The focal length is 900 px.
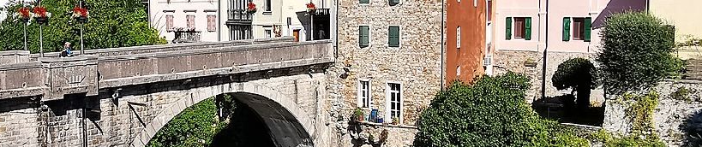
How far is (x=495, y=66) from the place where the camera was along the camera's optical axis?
32.2 meters

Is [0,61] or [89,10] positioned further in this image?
[89,10]

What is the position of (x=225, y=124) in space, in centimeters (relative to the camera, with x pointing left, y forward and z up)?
(479, 3366, -194)

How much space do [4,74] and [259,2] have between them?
2317cm

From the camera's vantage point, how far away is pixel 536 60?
31744mm

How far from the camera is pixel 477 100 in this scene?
1009 inches

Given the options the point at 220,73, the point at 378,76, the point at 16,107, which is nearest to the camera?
the point at 16,107

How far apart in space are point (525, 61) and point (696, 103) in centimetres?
740

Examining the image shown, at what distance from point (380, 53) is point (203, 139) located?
8760 millimetres

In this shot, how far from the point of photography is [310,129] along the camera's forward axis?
28.5m

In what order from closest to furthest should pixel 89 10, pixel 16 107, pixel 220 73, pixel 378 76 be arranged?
pixel 16 107, pixel 220 73, pixel 378 76, pixel 89 10

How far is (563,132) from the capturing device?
25490mm

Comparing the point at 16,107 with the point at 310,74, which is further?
the point at 310,74

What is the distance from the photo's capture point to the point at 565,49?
3150 cm

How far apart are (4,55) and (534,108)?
56.0ft

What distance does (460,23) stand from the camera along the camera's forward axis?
91.6 ft

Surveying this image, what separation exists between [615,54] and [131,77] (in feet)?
43.8

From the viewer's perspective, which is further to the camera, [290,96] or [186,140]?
[186,140]

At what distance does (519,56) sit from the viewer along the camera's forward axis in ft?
105

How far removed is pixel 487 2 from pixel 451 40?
13.4ft

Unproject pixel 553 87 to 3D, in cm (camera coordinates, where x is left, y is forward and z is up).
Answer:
(-681, 3165, -48)

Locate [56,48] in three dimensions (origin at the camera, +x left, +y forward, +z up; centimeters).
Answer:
(1492, 4396, 128)

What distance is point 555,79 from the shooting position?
3124 cm
